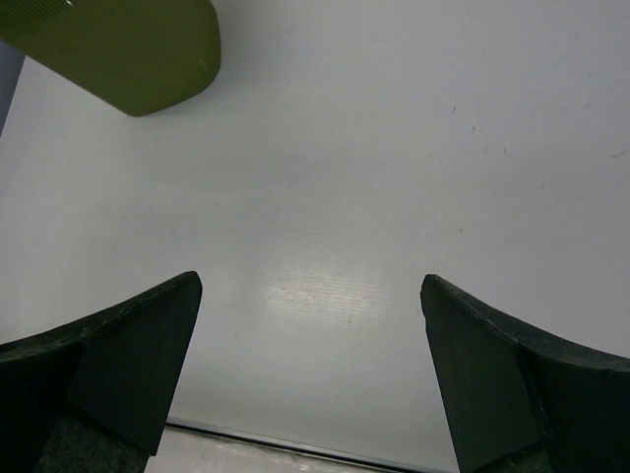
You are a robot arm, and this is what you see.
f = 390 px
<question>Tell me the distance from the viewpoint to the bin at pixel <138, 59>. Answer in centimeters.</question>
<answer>49.5 centimeters</answer>
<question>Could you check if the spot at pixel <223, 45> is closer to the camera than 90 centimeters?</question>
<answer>yep</answer>
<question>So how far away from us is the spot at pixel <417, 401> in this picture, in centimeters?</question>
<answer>39.9 centimeters</answer>
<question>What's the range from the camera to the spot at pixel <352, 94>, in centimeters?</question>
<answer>50.7 centimeters</answer>
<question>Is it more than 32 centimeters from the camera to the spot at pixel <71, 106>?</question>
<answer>yep</answer>
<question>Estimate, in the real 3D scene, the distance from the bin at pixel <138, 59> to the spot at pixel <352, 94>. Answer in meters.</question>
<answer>0.282 meters</answer>
